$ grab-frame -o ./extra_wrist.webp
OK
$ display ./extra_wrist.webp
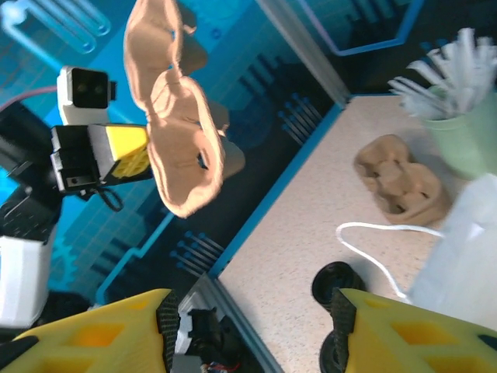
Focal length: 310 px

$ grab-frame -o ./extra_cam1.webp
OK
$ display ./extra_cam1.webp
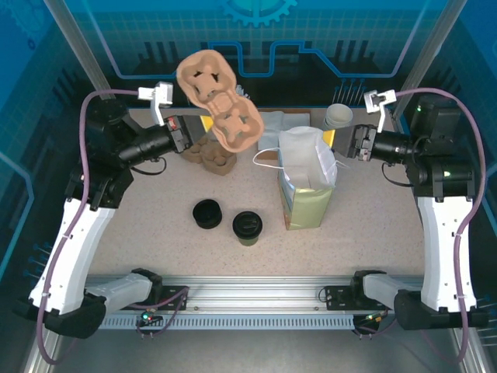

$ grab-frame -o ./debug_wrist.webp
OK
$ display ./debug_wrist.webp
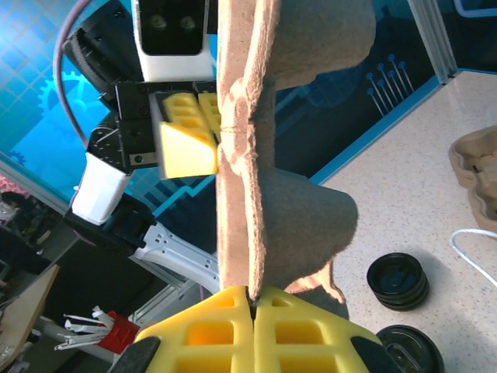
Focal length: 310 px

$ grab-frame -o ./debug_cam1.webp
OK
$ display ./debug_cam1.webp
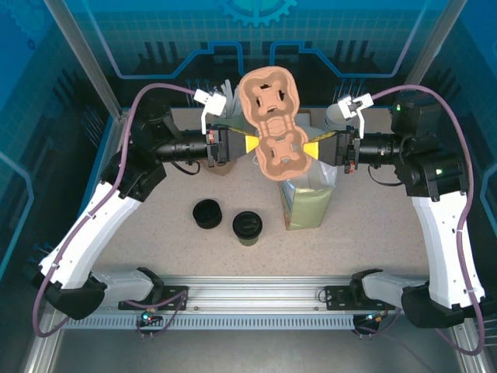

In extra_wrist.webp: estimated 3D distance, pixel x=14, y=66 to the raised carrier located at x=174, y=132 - 60.3 centimeters
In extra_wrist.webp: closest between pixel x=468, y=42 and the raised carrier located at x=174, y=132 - the raised carrier located at x=174, y=132
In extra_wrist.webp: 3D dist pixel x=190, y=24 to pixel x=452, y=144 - 45.7 centimeters
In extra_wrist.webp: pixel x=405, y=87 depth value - 50.4 centimeters
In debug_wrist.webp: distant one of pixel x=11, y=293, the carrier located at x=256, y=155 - pixel x=11, y=293
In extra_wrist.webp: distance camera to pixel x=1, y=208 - 37.1 centimeters
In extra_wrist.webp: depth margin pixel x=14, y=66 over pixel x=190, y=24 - 37.5 centimeters
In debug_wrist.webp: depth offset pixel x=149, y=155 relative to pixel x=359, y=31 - 13.9 centimeters
